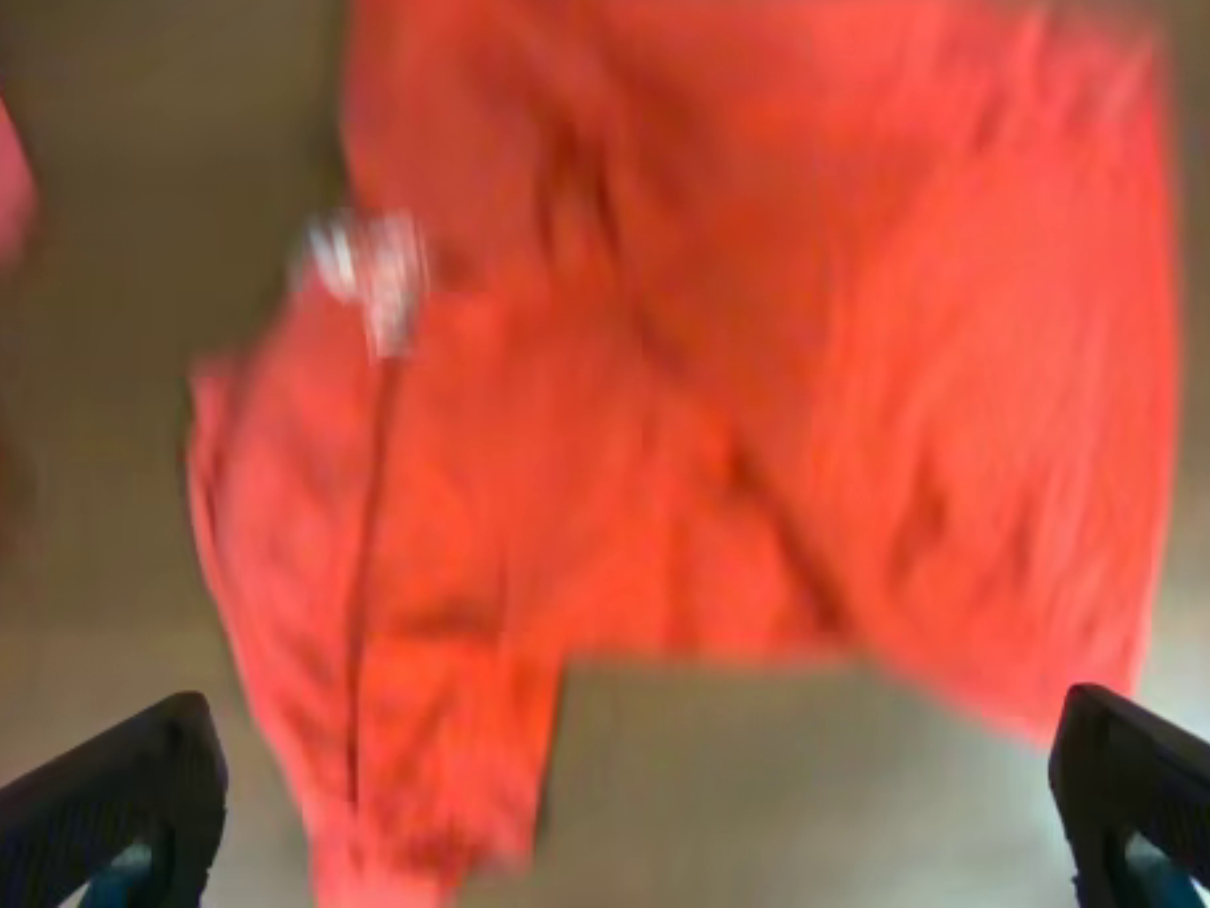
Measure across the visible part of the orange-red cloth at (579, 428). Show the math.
Physical size ~ 56.0 cm
Endpoints: (195, 428), (1174, 428)
Apparent size = 1174 - 195 = 979 px
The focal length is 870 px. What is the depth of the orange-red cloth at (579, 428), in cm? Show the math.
Distance = focal length * physical size / apparent size = 870 * 56.0 / 979 = 49.8 cm
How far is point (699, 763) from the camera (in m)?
0.462
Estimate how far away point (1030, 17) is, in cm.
53.9
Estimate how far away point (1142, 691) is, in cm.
48.9
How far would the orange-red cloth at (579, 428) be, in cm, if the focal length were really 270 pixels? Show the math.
Distance = focal length * physical size / apparent size = 270 * 56.0 / 979 = 15.4 cm
